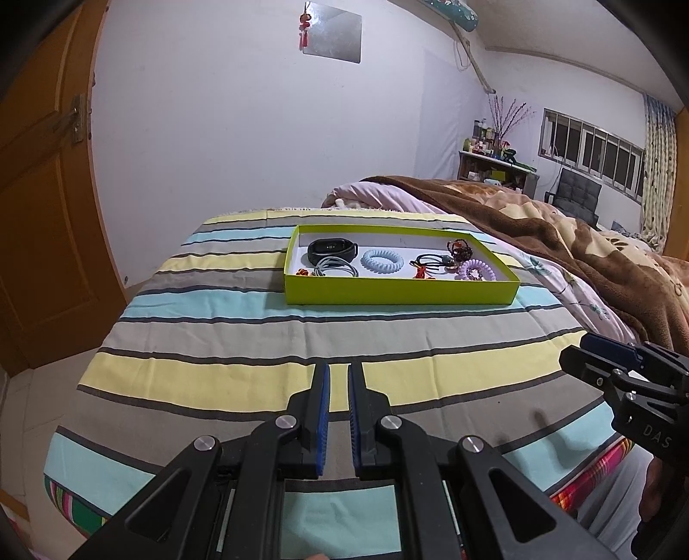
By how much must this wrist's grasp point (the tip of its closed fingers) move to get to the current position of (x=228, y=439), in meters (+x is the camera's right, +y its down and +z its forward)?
(-0.073, 0.055, 0.014)

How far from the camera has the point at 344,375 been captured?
0.648 ft

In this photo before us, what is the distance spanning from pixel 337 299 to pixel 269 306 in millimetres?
70

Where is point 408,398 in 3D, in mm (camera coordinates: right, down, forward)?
(49, 72, 181)

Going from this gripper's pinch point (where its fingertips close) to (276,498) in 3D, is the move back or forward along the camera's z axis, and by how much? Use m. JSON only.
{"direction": "back", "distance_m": 0.084}

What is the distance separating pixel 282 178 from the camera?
4.220 feet

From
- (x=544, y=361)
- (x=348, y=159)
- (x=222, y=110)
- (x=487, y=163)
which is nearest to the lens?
(x=544, y=361)

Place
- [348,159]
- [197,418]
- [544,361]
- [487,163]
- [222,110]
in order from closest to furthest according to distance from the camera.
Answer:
[197,418] < [544,361] < [222,110] < [348,159] < [487,163]

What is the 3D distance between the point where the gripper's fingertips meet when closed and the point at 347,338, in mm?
102

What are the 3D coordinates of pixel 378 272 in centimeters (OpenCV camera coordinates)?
(4.6, -3.6, 32.3)

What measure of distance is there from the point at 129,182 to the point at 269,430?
132.4 cm

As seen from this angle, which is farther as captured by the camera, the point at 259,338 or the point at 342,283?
the point at 342,283

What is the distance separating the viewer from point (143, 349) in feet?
0.646

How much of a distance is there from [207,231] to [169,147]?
873 millimetres

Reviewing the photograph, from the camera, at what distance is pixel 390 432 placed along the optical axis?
0.233 ft

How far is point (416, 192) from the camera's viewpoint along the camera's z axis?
0.749 meters

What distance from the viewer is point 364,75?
1.176 m

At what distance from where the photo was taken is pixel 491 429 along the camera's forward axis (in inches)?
6.05

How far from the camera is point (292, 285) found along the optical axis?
0.833 feet

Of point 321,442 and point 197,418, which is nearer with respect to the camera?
point 321,442

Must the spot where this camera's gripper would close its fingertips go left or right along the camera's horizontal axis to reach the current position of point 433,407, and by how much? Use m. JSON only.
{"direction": "right", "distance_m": 0.067}

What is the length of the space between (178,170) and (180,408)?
3.990 feet

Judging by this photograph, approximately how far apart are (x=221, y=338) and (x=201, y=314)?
0.160ft

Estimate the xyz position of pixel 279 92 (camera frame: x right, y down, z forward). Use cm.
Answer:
(-31.5, -105.2, 100.2)

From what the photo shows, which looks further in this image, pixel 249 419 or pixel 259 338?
pixel 259 338

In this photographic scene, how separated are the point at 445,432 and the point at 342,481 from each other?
0.254 feet

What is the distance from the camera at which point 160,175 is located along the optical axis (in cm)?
89.6
